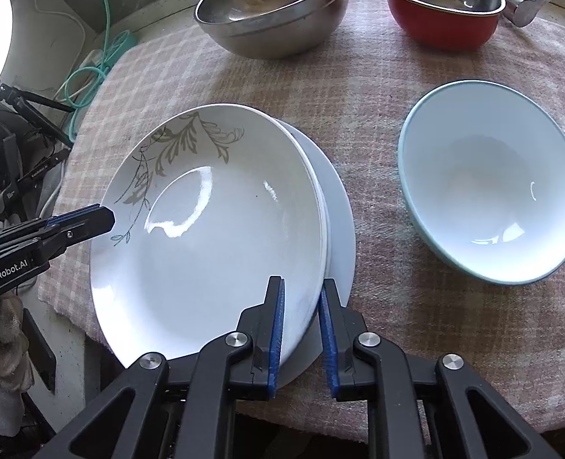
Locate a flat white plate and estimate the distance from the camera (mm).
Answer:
(337,218), 151 mm

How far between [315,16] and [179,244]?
20.1 cm

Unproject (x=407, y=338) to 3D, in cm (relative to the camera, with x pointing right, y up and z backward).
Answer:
(7.5, -6.7, -14.7)

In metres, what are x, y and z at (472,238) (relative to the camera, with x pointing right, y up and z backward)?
(0.114, -0.007, -0.138)

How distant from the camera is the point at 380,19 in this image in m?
0.208

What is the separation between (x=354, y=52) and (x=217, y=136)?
14.5 centimetres

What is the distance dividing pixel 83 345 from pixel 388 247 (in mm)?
368

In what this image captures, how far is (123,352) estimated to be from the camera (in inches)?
5.87

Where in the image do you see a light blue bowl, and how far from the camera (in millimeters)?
[491, 182], 140 millimeters

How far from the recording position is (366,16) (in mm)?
214

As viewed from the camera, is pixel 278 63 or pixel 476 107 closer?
pixel 476 107

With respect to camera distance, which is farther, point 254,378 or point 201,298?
point 201,298

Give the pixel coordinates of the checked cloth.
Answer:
[475, 336]

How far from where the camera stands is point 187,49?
288mm

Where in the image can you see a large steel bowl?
[273, 6]

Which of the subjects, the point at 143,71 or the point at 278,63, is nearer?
the point at 278,63

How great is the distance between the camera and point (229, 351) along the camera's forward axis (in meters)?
0.073

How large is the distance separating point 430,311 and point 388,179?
9.0 centimetres

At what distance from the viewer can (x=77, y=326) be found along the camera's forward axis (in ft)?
0.799

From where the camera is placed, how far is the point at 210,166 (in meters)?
0.187

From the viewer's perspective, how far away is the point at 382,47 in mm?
197
